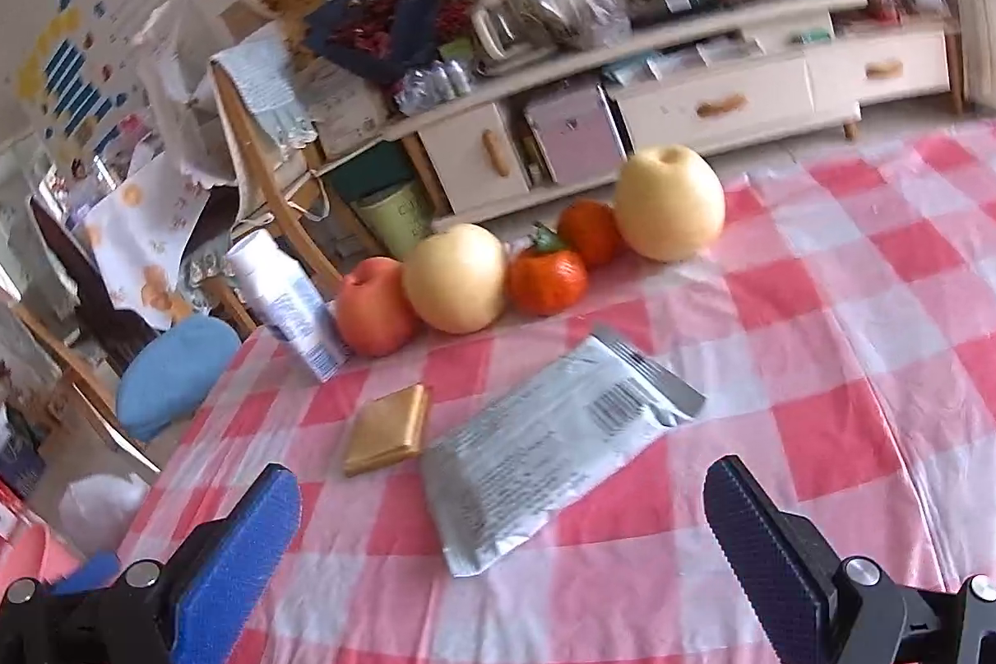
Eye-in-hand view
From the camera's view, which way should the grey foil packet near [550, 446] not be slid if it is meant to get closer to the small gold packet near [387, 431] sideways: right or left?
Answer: Right
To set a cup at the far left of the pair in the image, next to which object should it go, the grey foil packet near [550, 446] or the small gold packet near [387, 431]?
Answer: The small gold packet
